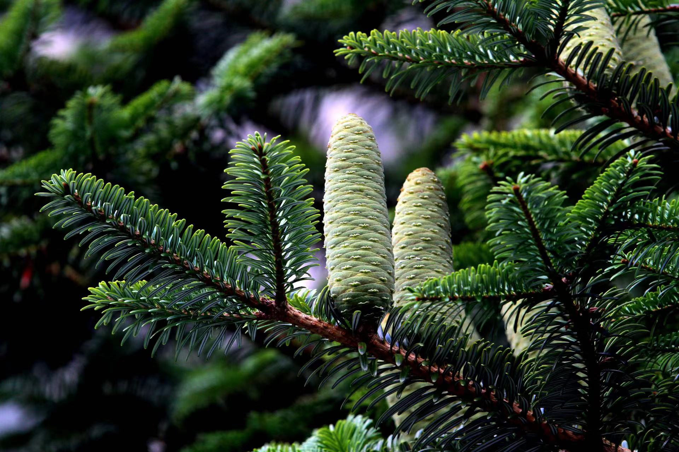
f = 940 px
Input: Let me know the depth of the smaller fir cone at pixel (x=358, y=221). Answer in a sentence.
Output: The estimated depth of the smaller fir cone at pixel (x=358, y=221) from the camera is 571 mm.
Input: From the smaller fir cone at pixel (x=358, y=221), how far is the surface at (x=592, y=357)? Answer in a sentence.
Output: In the real scene, the smaller fir cone at pixel (x=358, y=221) and the surface at (x=592, y=357) are separated by 159 mm, point to point.
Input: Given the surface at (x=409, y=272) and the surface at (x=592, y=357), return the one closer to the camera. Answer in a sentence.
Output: The nearer to the camera, of the surface at (x=409, y=272) and the surface at (x=592, y=357), is the surface at (x=592, y=357).
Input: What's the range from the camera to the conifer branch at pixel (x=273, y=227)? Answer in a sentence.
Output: In camera coordinates, the conifer branch at pixel (x=273, y=227) has a depth of 553 mm.
